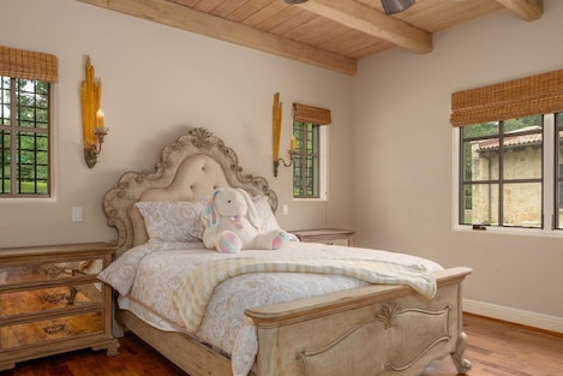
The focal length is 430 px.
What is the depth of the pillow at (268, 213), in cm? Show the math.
Edge pixels: (257, 195), (271, 231)
Real size ~ 34.6 cm
Size in the image = sqrt((271 - 257)**2 + (231 - 195)**2) = 39 px
Depth = focal length * real size / size in the image = 430 * 34.6 / 39 = 381.5 cm
